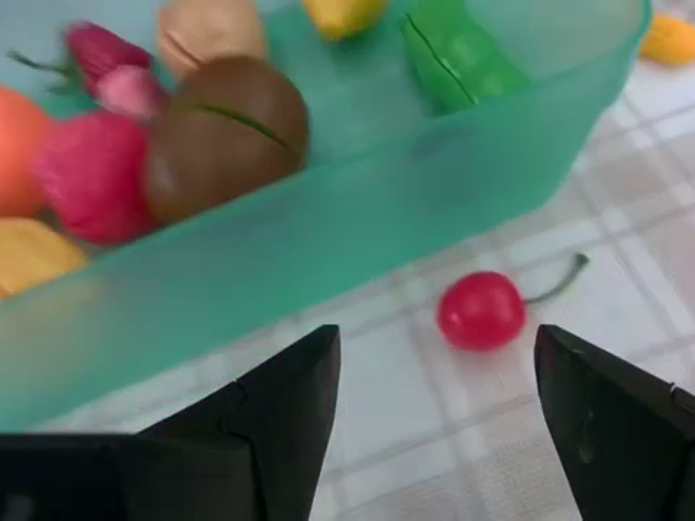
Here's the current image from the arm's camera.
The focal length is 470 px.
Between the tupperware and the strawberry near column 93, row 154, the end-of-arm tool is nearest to the tupperware.
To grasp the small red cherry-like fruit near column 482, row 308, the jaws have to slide right.
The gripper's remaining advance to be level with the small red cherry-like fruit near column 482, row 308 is 1 in.
